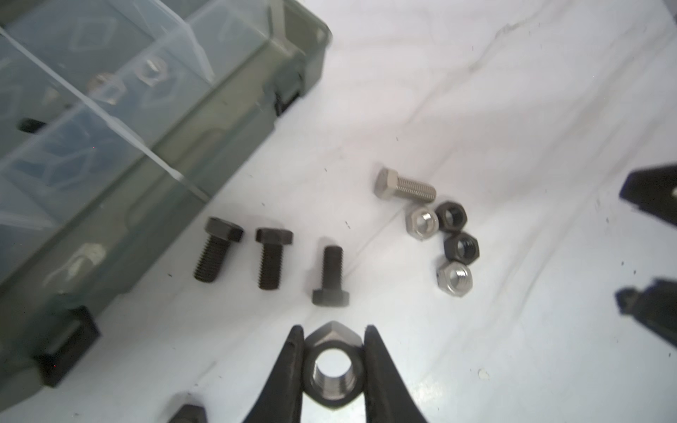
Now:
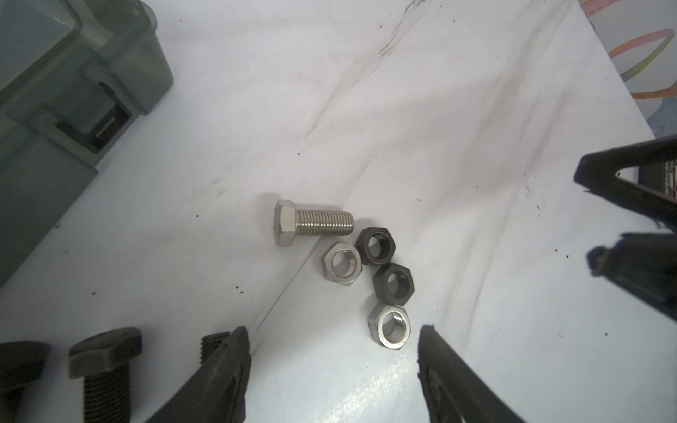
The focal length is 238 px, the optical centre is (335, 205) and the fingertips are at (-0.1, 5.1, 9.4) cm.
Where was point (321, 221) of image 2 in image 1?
[412, 188]
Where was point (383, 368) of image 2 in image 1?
[444, 310]
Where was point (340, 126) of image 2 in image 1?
[430, 122]
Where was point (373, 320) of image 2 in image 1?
[442, 270]
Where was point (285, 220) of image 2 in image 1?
[391, 180]
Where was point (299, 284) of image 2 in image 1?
[388, 231]
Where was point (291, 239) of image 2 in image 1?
[389, 196]
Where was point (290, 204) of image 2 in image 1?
[394, 170]
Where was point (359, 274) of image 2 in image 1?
[435, 234]
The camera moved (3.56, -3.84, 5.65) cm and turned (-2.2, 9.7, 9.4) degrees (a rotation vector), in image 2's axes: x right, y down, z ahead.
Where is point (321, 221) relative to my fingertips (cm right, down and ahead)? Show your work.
In image 1: (412, 188)
Lens distortion: small
Without the rotation = (412, 188) rotated by (2.2, -9.7, -9.4) degrees = (365, 171)
Parallax in y = 171 - 221 = -50 px
Pixels from centre = 171 - 205 = -34 px
Depth = (focal length * move down - pixels from centre * move ahead) / parallax = (238 * (-3.84) - (-34) * 5.65) / (-50) = (-913.92 - (-192.1)) / (-50) = -721.82 / (-50) = 14.4 cm
Right of the camera = (x - centre x) * depth / focal length = (321 - 335) * 14.4 / 238 = -0.8 cm
Down from the camera = (y - centre y) * depth / focal length = (221 - 205) * 14.4 / 238 = 1.0 cm
Offset = (right, down, depth) - fingertips = (-0.8, 1.0, 14.4) - (-0.1, 5.1, 9.4) = (-0.7, -4.1, 5.0) cm
Between the fingers? no
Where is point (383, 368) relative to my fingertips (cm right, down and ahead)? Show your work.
In image 1: (444, 310)
Lens distortion: small
Without the rotation = (444, 310) rotated by (2.2, -9.7, -9.4) degrees = (411, 279)
Parallax in y = 279 - 368 = -89 px
Pixels from centre = 279 - 205 = 74 px
Depth = (focal length * move down - pixels from centre * move ahead) / parallax = (238 * (-3.84) - 74 * 5.65) / (-89) = (-913.92 - 418.1) / (-89) = -1332.02 / (-89) = 15.0 cm
Right of the camera ~ 3.0 cm
Down from the camera ~ 9.7 cm
Offset = (right, down, depth) - fingertips = (3.0, 9.7, 15.0) - (-0.1, 5.1, 9.4) = (3.1, 4.6, 5.6) cm
Between the fingers? no
